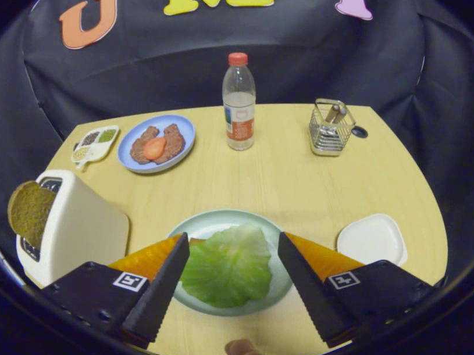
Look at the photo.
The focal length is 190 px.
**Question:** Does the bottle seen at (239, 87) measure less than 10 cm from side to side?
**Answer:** Yes.

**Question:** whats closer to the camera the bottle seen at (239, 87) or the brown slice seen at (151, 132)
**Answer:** The bottle.

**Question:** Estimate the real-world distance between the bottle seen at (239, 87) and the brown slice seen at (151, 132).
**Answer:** 28.8 cm.

